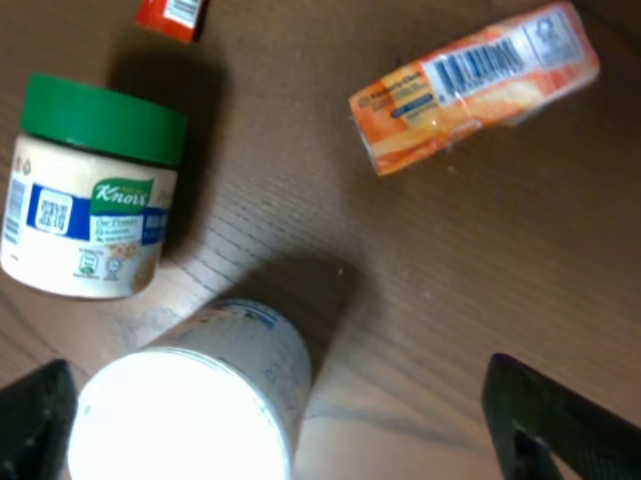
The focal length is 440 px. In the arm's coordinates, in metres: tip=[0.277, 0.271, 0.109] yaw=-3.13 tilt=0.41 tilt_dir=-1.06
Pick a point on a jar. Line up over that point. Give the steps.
Jar: pixel (96, 158)
Going straight down, the gripper lands at: (324, 293)
Error right in the image ≈ -0.081 m
Error up in the image ≈ 0.060 m
Image right, in the arm's axes = (cos(yaw), sin(yaw)) = (cos(-3.13), sin(-3.13)) = (-1.000, -0.012)
Image up, in the arm's axes = (-sin(yaw), cos(yaw)) = (0.012, -1.000)
Move = error right × image right + error up × image up = -0.081 × (-1.000, -0.012) + 0.060 × (0.012, -1.000) = (0.082, -0.059) m
New position = tip + move = (0.277, 0.271) + (0.082, -0.059) = (0.359, 0.212) m
Length of the move = √(0.082² + (-0.059)²) = 0.101 m
Lined up before the move (within 0.02 m)? 0.101 ≥ 0.02, so no
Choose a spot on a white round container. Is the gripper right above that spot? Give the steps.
White round container: pixel (191, 406)
Going straight down, the gripper lands at: (324, 293)
Error right in the image ≈ -0.035 m
Error up in the image ≈ -0.024 m
Image right, in the arm's axes = (cos(yaw), sin(yaw)) = (cos(-3.13), sin(-3.13)) = (-1.000, -0.012)
Image up, in the arm's axes = (-sin(yaw), cos(yaw)) = (0.012, -1.000)
Move = error right × image right + error up × image up = -0.035 × (-1.000, -0.012) + (-0.024) × (0.012, -1.000) = (0.035, 0.024) m
New position = tip + move = (0.277, 0.271) + (0.035, 0.024) = (0.312, 0.295) m
Length of the move = √(0.035² + 0.024²) = 0.042 m
Lined up (within 0.02 m)? 0.042 ≥ 0.02, so no
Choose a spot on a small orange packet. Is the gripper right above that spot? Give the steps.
Small orange packet: pixel (506, 71)
Going straight down, the gripper lands at: (324, 293)
Error right in the image ≈ 0.063 m
Error up in the image ≈ 0.086 m
Image right, in the arm's axes = (cos(yaw), sin(yaw)) = (cos(-3.13), sin(-3.13)) = (-1.000, -0.012)
Image up, in the arm's axes = (-sin(yaw), cos(yaw)) = (0.012, -1.000)
Move = error right × image right + error up × image up = 0.063 × (-1.000, -0.012) + 0.086 × (0.012, -1.000) = (-0.062, -0.087) m
New position = tip + move = (0.277, 0.271) + (-0.062, -0.087) = (0.215, 0.184) m
Length of the move = √((-0.062)² + (-0.087)²) = 0.107 m
Lined up (within 0.02 m)? 0.107 ≥ 0.02, so no
